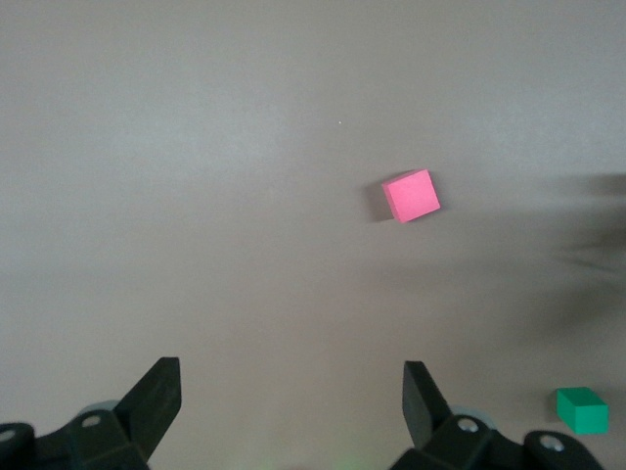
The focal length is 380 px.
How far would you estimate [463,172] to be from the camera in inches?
23.01

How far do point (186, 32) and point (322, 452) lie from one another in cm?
73.3

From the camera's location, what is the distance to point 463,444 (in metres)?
0.097

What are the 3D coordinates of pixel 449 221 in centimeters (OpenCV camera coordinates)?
(21.1, -2.8, 59.8)

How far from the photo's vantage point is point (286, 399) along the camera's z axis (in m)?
0.663

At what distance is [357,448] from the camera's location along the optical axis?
0.674m

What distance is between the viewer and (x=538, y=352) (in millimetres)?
630

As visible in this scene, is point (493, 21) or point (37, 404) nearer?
point (493, 21)

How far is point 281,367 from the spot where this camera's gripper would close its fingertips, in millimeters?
517

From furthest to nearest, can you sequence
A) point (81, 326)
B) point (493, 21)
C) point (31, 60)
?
1. point (81, 326)
2. point (31, 60)
3. point (493, 21)

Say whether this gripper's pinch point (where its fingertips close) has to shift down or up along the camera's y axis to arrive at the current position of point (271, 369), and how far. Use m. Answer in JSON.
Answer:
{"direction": "down", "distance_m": 0.163}

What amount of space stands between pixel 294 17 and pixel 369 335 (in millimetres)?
509

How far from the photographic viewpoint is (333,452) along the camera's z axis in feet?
2.224

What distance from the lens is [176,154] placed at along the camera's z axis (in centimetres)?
59.7

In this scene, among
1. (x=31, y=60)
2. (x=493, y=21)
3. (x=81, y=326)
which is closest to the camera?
(x=493, y=21)

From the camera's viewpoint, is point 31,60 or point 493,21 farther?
point 31,60

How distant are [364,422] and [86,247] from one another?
56.3 cm

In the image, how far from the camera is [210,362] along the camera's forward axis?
0.656 metres

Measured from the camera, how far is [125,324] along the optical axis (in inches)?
25.62

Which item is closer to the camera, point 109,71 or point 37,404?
point 109,71

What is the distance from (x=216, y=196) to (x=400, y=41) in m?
0.364

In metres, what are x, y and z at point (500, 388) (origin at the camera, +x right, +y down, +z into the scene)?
(0.315, 0.255, 0.644)

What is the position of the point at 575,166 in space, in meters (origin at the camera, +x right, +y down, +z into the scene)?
(0.398, -0.111, 0.576)

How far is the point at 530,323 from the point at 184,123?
2.116ft

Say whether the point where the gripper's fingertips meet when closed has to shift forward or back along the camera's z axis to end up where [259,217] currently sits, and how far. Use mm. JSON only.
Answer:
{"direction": "forward", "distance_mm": 445}

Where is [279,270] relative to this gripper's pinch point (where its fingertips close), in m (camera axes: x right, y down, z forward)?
(-0.050, -0.011, 0.459)

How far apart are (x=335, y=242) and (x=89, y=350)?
474 millimetres
